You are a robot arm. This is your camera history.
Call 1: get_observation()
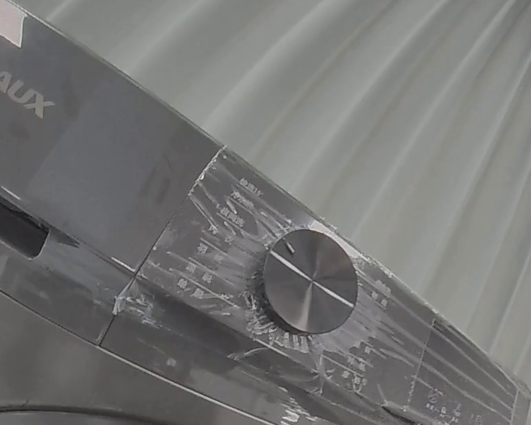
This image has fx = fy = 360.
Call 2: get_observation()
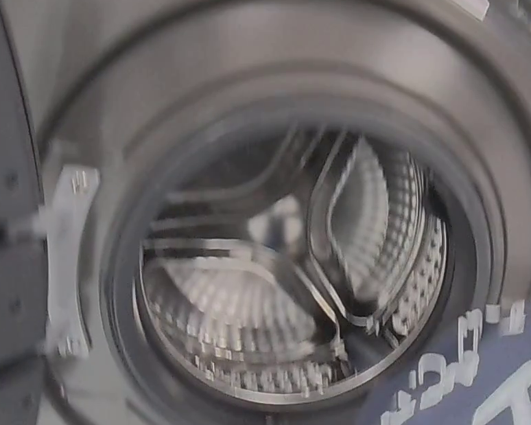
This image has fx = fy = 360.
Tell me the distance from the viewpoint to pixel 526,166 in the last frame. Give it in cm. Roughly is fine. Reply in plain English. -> Roughly 26 centimetres from the viewpoint.
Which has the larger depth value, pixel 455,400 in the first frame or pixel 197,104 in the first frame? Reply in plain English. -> Pixel 197,104 in the first frame is further.
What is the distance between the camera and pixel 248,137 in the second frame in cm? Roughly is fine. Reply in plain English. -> 23 centimetres, roughly.
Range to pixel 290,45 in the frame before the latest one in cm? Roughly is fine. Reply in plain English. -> About 84 centimetres.
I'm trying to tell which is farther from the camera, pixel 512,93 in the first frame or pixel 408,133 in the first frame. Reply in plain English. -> I'd go with pixel 512,93 in the first frame.
